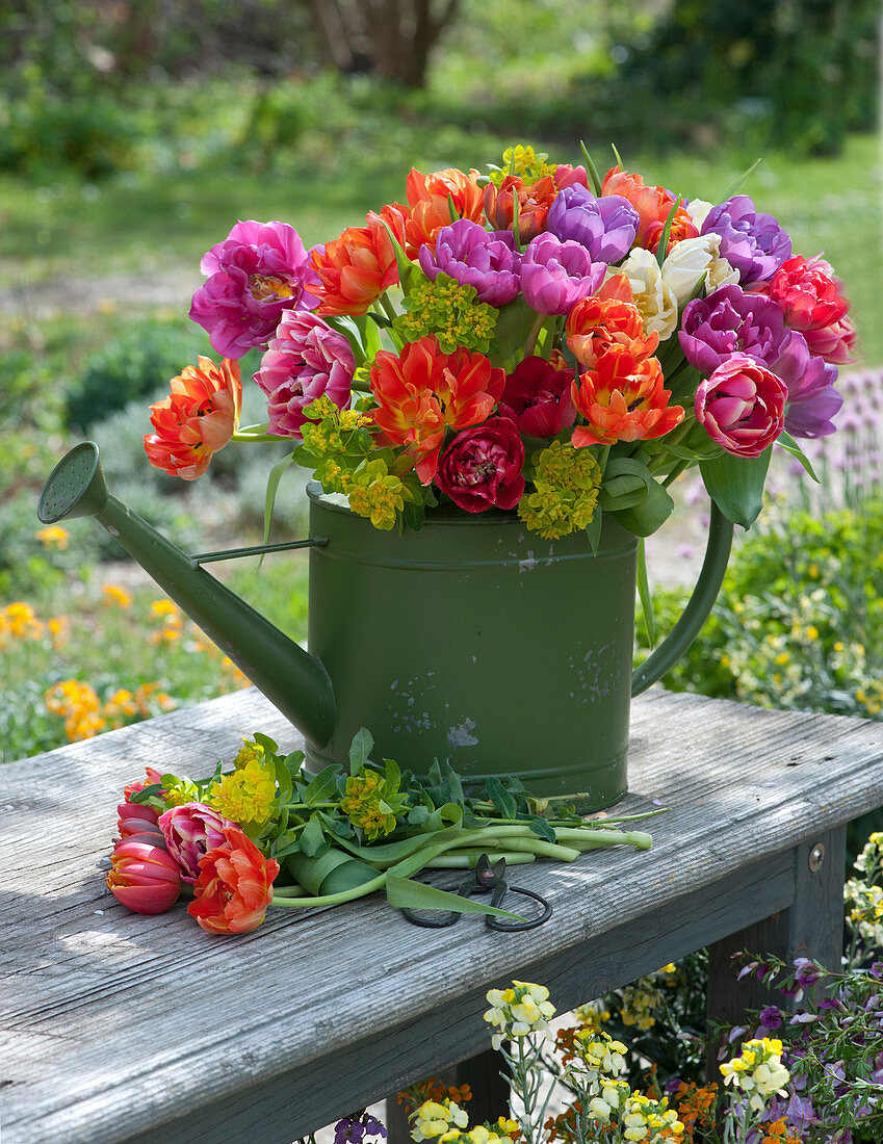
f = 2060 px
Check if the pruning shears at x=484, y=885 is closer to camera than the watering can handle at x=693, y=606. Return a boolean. true
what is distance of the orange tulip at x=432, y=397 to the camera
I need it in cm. Maybe 131.0 centimetres.
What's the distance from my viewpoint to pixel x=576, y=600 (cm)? Estimated at 141.8 centimetres.
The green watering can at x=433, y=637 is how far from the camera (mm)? Looks like 1406 millimetres.
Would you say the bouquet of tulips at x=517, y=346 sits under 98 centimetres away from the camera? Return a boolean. false
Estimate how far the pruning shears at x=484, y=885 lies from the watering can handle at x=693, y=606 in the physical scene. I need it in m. Just about 0.325 metres.
